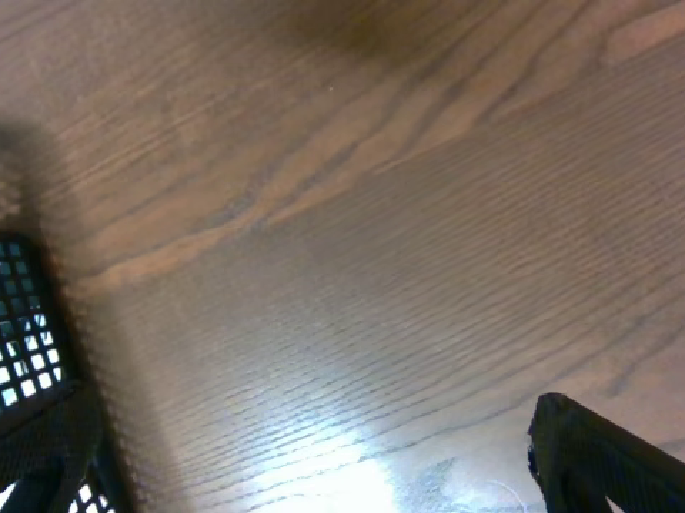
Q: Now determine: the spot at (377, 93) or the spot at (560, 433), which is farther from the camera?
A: The spot at (377, 93).
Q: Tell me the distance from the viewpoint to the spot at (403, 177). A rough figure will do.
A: 0.29 metres.
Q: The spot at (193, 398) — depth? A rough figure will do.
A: 0.30 metres.
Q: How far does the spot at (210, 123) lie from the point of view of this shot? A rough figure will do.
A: 0.29 metres.
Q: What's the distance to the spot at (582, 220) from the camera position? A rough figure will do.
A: 0.28 metres.
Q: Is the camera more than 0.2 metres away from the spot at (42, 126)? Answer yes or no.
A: Yes.
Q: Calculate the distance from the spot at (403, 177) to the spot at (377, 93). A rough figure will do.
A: 0.05 metres.
